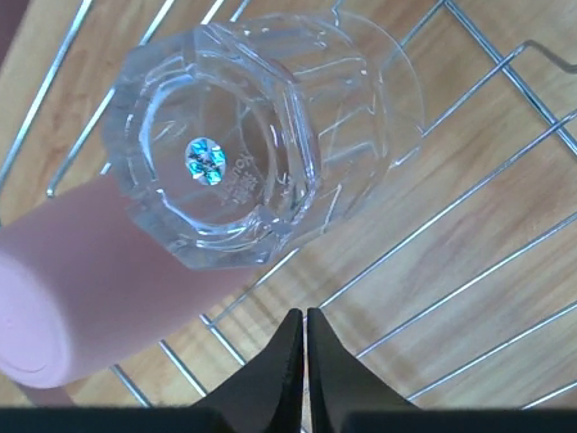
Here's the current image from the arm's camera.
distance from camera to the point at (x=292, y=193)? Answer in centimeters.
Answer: 13.1
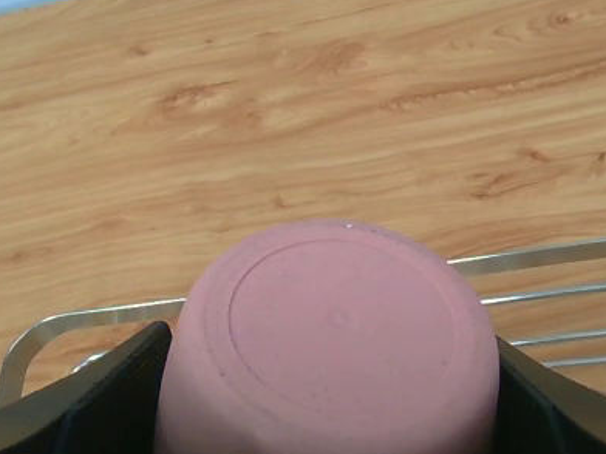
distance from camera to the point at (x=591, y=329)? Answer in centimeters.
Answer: 30.5
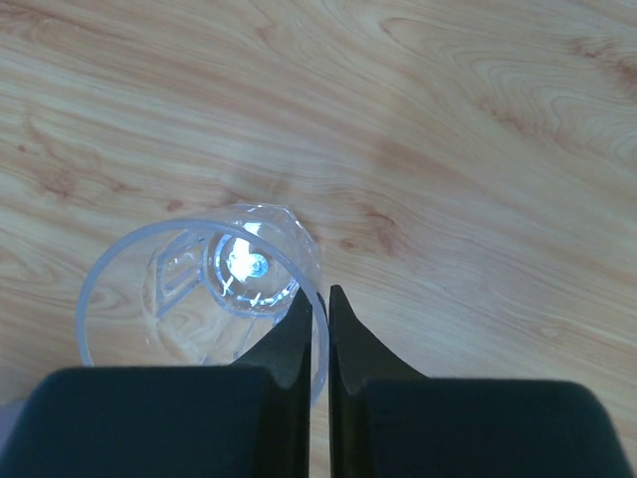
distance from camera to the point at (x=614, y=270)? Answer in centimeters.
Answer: 19.2
